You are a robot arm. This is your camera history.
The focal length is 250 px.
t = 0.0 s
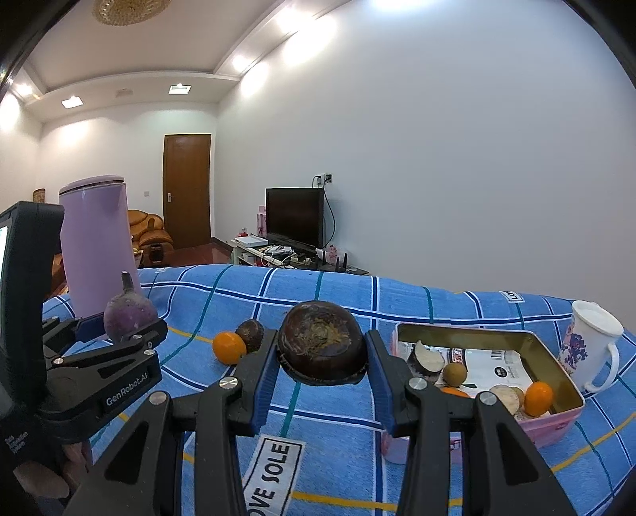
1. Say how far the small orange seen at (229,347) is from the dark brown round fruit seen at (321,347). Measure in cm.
18.0 cm
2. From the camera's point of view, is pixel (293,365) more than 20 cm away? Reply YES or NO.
NO
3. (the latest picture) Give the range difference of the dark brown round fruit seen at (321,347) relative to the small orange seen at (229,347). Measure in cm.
-14.2 cm
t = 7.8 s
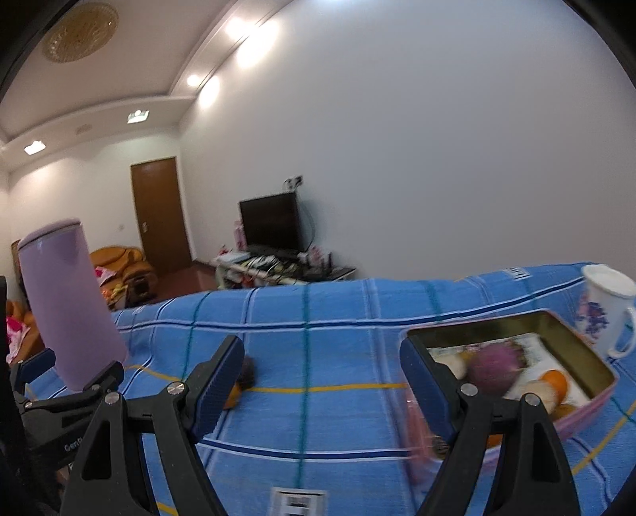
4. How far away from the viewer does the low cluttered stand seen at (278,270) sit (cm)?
166.9 cm
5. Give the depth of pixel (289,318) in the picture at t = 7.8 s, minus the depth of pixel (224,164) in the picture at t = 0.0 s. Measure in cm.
-305.7 cm
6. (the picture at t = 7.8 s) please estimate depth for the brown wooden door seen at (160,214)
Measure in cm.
345.8 cm
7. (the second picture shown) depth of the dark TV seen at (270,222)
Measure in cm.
187.2 cm
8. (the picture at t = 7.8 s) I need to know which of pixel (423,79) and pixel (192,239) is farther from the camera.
pixel (192,239)
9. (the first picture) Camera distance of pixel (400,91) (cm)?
114.4 cm
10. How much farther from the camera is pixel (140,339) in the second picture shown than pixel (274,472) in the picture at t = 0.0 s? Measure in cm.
16.7 cm
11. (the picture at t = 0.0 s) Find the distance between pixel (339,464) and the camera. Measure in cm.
14.1 cm
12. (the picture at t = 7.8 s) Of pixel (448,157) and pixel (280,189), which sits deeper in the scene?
pixel (280,189)
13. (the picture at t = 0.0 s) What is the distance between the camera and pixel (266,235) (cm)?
234.6 cm
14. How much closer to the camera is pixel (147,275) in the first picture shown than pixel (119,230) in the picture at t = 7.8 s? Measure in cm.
255.3 cm
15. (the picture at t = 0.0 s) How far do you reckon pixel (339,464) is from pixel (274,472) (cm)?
4.9 cm
